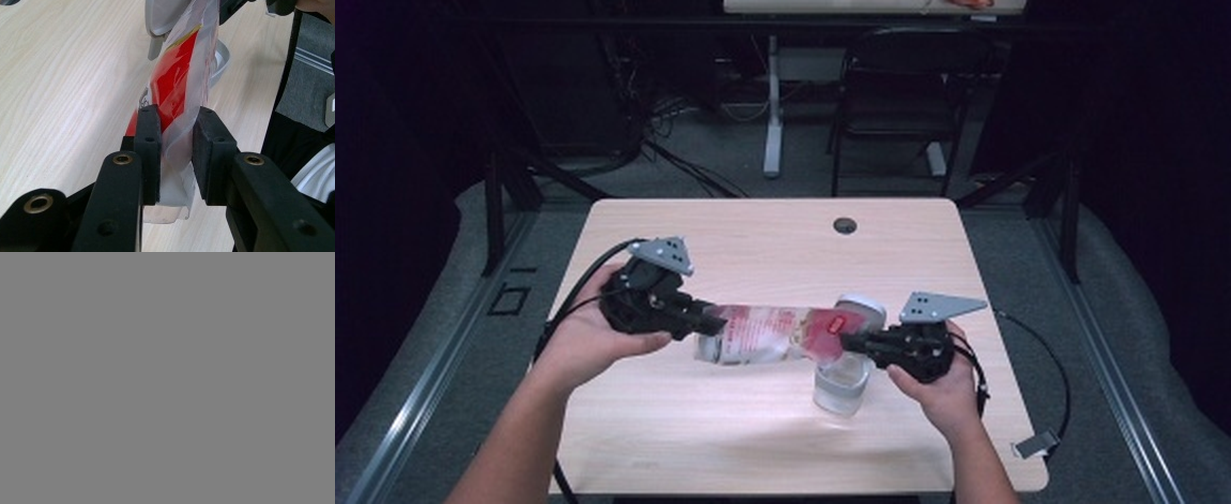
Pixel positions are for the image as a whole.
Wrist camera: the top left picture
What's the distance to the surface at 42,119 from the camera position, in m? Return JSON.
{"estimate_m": 0.336}
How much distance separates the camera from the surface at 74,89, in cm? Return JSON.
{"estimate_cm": 36.1}
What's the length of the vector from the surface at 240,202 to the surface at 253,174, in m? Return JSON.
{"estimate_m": 0.013}
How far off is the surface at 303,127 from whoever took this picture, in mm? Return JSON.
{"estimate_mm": 482}
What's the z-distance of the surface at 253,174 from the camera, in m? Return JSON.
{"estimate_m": 0.071}
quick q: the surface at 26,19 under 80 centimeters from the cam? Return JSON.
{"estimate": true}
